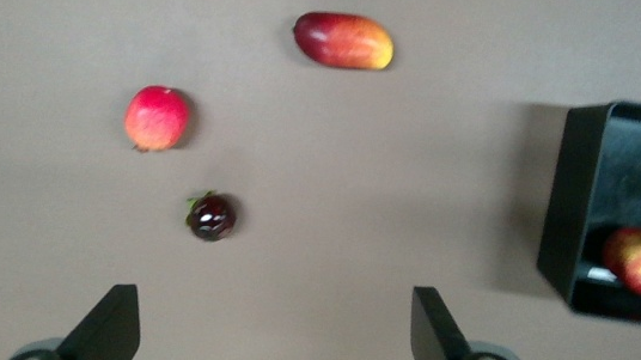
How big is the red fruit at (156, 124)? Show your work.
True size: about 7.7 cm
Endpoints: (156, 86), (156, 150)
Apparent size = 150 - 86 = 64 px
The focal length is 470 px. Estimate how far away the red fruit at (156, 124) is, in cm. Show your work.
Depth = focal length * true size / apparent size = 470 * 7.7 / 64 = 56.5 cm
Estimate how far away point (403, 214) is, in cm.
61.3
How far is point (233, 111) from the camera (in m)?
0.612
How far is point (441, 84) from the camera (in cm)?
59.4
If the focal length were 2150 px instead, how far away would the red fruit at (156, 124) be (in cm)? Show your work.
Depth = focal length * true size / apparent size = 2150 * 7.7 / 64 = 258.7 cm
